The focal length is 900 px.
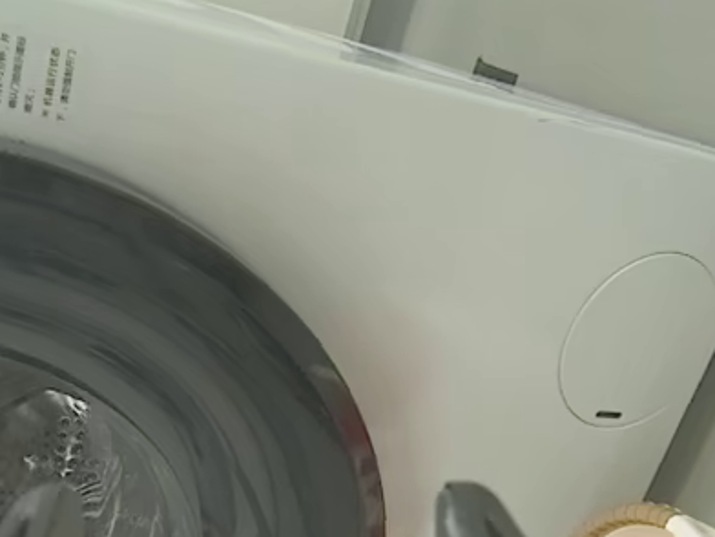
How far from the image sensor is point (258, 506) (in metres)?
0.454

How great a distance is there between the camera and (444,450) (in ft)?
1.673

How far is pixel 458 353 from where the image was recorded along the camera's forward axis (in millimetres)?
495

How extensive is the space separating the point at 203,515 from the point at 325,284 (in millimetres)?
140

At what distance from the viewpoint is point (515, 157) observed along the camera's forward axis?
477 mm

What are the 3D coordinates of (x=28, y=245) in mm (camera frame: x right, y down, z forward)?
(-138, -10, 380)

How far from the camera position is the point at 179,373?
422mm

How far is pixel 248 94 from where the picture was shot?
426 mm

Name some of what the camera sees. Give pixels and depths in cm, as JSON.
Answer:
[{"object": "round hatch", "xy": [637, 340], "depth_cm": 53.5}]

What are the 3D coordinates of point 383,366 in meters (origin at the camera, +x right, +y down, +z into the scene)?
(0.015, 0.052, 0.480)

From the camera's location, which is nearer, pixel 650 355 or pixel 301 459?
pixel 301 459

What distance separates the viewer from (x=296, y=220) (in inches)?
17.53

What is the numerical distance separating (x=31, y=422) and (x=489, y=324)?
256 millimetres

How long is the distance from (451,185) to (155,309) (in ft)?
0.528

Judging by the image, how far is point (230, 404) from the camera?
1.416 ft

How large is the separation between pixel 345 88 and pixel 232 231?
0.269ft
